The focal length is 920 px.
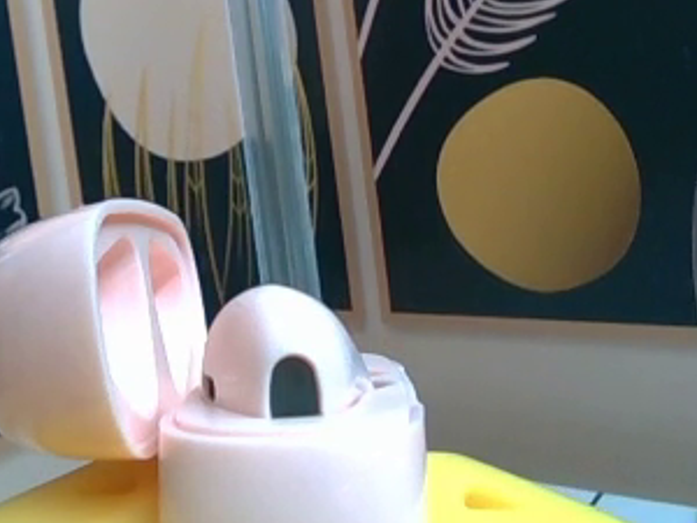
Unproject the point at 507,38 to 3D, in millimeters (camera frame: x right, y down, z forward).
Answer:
(132, -186, 760)

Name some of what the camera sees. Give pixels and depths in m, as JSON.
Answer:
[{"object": "pink case", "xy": [293, 498], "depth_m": 0.062}]

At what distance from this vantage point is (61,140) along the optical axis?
695mm

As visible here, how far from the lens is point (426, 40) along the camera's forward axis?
2.619 ft

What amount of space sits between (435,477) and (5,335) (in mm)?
39

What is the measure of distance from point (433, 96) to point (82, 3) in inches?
12.22

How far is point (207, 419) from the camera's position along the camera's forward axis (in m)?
0.066

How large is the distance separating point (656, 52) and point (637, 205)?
0.397 ft

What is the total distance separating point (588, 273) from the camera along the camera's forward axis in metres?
0.773

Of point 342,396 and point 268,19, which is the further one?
point 268,19

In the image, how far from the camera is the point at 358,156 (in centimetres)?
86.4

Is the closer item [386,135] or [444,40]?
[444,40]

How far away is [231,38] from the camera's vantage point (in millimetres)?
864

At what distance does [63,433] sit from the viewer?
0.238 feet

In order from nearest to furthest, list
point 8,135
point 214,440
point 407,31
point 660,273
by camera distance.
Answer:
1. point 214,440
2. point 8,135
3. point 660,273
4. point 407,31

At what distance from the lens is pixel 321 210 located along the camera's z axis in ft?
2.955

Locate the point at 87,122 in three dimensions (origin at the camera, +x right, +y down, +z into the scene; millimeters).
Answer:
(-209, -111, 715)

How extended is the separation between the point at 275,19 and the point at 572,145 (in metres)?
0.304
